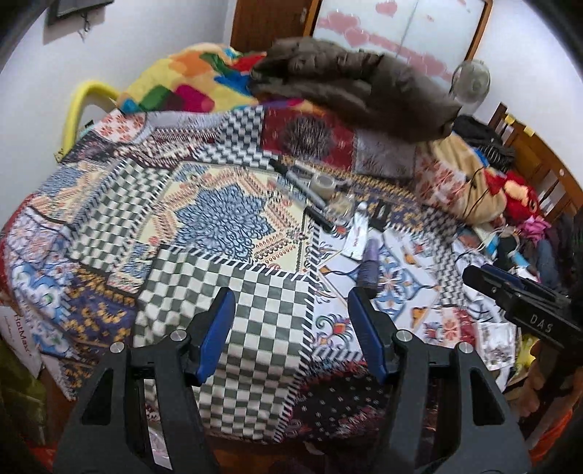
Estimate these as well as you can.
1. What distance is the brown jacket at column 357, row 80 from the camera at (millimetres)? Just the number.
388
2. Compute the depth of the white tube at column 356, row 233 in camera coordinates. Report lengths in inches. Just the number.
12.3
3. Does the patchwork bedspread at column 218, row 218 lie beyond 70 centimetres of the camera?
No
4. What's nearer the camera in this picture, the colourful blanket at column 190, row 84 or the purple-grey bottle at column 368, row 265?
purple-grey bottle
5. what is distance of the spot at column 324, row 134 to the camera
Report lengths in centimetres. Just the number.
45.4
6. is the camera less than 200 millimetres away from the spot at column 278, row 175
No
